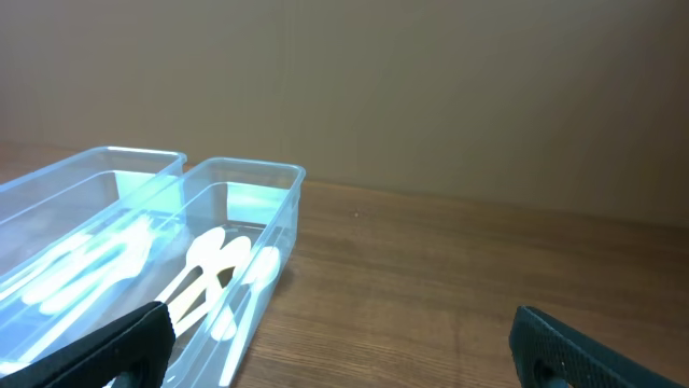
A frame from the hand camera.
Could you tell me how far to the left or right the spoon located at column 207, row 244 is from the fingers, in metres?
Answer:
0.16 m to the left
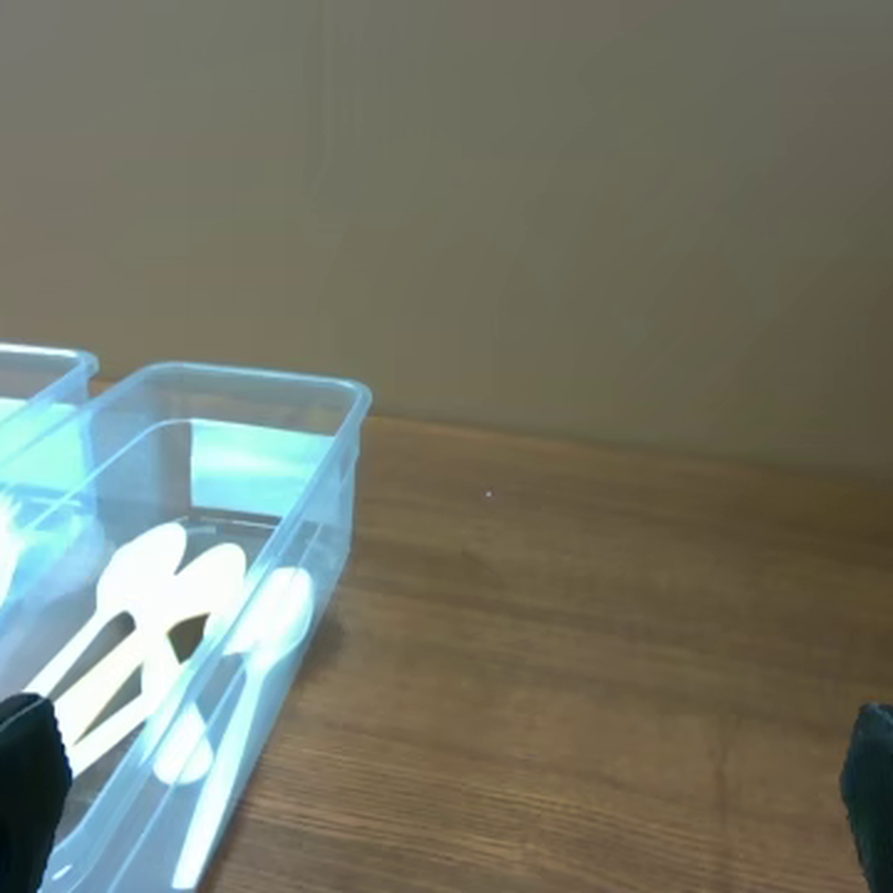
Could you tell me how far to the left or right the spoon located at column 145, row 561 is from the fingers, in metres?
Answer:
0.16 m to the left
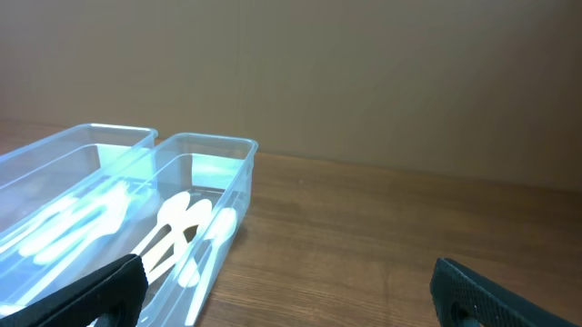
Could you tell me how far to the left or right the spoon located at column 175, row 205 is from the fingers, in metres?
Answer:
0.16 m to the left
